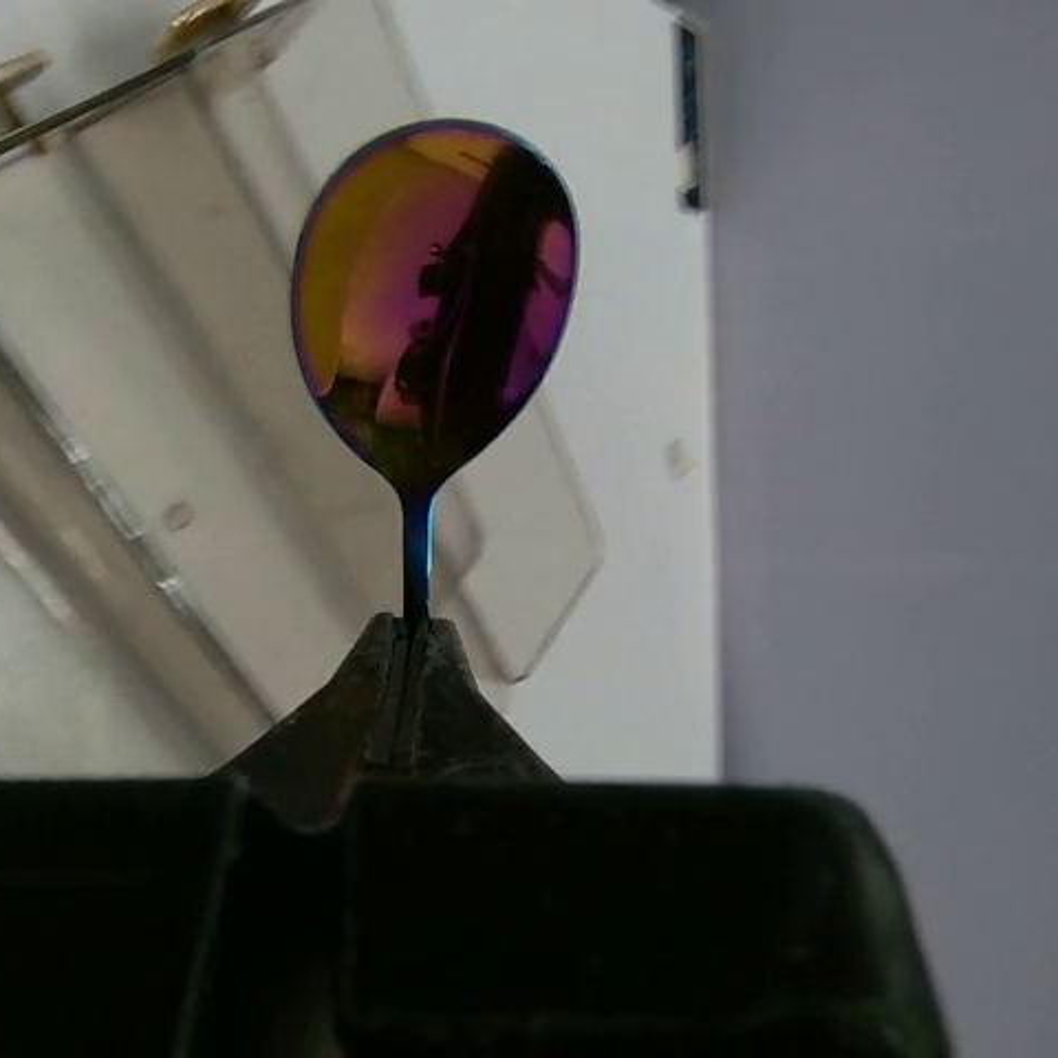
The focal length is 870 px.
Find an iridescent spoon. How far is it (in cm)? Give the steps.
Location: (435, 252)
Edge pixels: (293, 303), (518, 411)
Apparent size = sqrt((518 - 293)^2 + (411 - 303)^2) = 250 px
Actual size ≈ 3.6 cm
Distance from the camera = focal length * actual size / apparent size = 870 * 3.6 / 250 = 12.5 cm
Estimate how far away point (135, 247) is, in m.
0.262
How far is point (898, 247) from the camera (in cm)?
49.3
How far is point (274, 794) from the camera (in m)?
0.074
